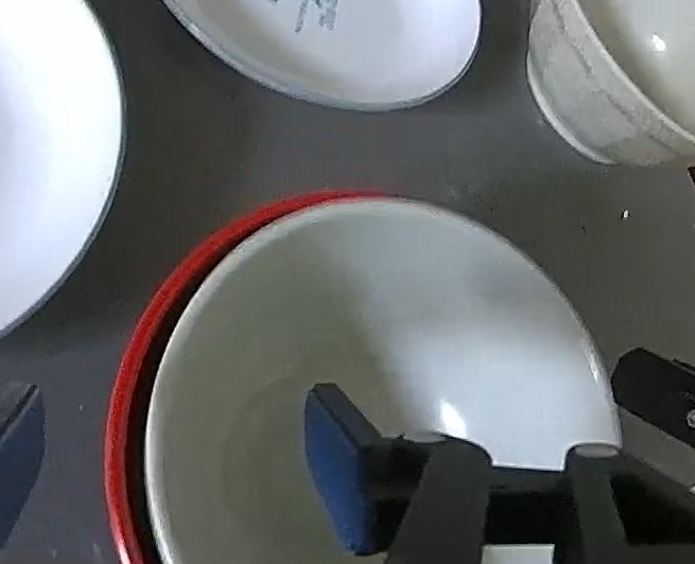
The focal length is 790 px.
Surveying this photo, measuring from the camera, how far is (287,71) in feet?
1.15

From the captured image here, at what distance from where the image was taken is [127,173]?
12.35 inches

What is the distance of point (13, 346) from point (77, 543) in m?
0.08

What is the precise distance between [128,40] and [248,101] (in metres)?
0.06

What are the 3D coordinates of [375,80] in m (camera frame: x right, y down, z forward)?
(0.015, -0.097, 0.374)

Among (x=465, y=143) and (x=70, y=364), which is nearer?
(x=70, y=364)

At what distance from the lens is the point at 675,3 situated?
1.460ft

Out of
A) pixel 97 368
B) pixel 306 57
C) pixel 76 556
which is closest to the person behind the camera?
pixel 76 556

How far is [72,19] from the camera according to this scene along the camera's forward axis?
0.933ft

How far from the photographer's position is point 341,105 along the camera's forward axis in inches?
13.26

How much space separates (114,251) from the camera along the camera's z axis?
0.986 ft

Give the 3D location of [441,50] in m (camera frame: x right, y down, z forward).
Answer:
(0.050, -0.114, 0.384)

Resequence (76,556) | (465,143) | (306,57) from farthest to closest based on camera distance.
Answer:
(465,143)
(306,57)
(76,556)

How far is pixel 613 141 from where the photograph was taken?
1.303 ft

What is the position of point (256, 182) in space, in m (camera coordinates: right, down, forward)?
(-0.039, -0.043, 0.340)

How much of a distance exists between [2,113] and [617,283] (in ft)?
1.05

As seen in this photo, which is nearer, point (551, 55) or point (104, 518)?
point (104, 518)

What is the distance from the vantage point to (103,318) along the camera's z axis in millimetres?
290

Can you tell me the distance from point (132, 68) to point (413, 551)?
29.8cm

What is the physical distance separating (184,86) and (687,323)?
311 mm

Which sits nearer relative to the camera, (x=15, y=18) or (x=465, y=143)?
(x=15, y=18)

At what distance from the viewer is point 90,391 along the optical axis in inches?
10.95

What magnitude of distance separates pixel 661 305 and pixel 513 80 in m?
0.15
